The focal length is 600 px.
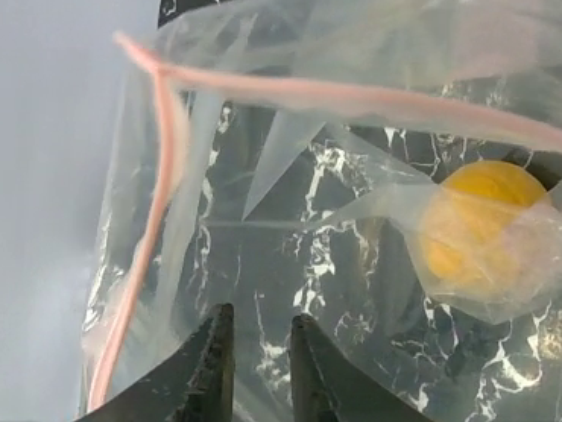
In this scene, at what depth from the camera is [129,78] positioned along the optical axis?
579 millimetres

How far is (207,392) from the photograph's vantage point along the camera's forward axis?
0.102m

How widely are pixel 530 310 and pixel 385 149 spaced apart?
0.121 metres

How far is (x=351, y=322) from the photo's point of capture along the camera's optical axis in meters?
0.387

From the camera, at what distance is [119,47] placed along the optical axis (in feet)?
1.872

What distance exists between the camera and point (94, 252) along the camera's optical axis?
651 millimetres

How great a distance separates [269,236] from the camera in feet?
1.400

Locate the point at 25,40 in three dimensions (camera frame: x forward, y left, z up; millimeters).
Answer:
(512, 220, 146)

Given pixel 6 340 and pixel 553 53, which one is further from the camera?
pixel 6 340

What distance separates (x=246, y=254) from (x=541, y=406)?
0.744 feet

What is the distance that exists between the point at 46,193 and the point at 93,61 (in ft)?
0.453

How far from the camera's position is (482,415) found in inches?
12.73

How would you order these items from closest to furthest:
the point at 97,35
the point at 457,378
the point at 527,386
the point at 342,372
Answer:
the point at 342,372 → the point at 527,386 → the point at 457,378 → the point at 97,35

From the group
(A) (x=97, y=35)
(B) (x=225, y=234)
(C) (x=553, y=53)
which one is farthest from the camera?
(A) (x=97, y=35)

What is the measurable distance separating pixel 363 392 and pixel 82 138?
54.5 centimetres

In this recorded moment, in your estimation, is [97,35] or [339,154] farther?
[97,35]

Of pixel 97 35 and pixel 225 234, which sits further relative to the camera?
pixel 97 35

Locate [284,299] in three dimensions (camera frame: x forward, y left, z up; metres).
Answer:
(0.432, -0.003, -0.065)

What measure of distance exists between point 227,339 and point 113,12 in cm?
48.9

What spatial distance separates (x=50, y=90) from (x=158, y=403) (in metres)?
0.516

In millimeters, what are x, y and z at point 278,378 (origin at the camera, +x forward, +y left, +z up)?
(443, 2, -127)

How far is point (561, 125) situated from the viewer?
10.58 inches

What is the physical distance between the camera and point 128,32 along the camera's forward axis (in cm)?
55.6
